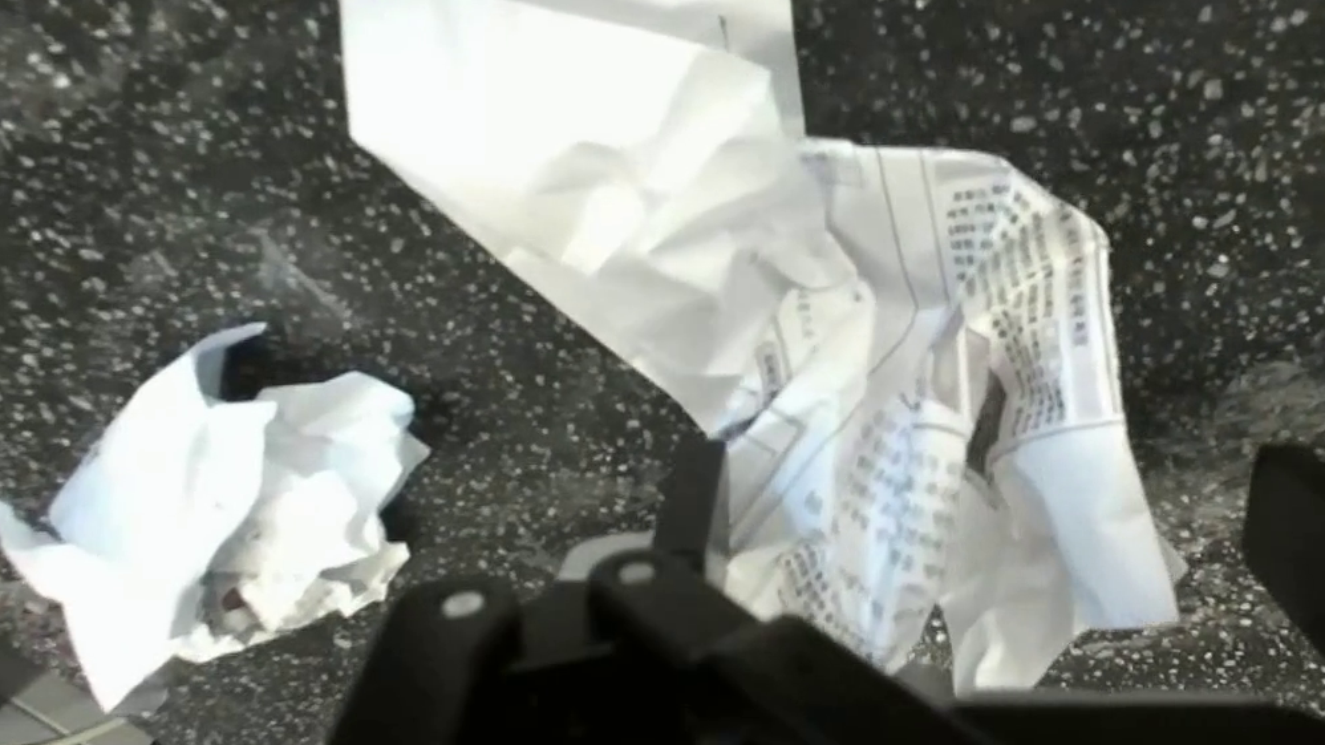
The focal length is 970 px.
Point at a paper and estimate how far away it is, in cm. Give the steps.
Pixel: (215, 542)
Edges: (148, 381), (300, 624)
Span in the image = √((300 − 148)² + (624 − 381)²) = 287 px
Physical span ≈ 5.6 cm
Depth = focal length × physical span / span in the image = 970 × 5.6 / 287 = 18.9 cm
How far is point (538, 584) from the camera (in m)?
0.238
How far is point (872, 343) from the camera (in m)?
0.174
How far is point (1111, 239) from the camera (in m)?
0.178
